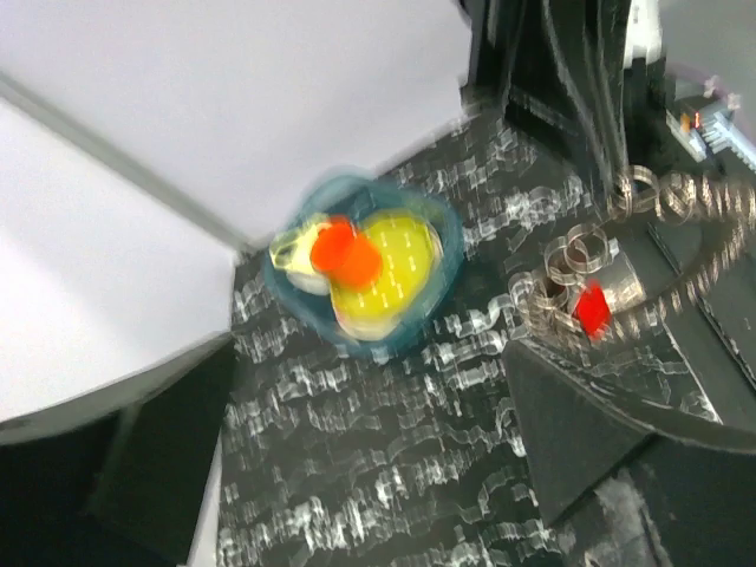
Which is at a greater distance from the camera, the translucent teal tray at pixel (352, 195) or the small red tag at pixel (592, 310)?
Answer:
translucent teal tray
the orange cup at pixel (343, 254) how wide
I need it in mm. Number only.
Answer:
112
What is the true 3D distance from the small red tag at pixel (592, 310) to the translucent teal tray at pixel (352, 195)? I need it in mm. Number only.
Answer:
692
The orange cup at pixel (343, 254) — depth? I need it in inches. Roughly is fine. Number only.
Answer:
27
